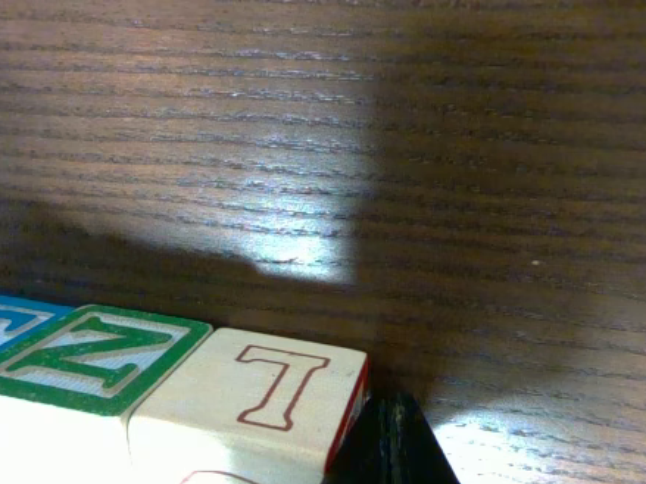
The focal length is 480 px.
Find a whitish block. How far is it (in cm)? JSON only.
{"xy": [240, 425], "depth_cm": 7.1}
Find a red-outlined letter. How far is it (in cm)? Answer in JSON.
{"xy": [270, 414], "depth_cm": 7.4}
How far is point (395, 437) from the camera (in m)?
0.080
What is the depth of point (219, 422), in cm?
7.1
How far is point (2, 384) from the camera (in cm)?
7.4
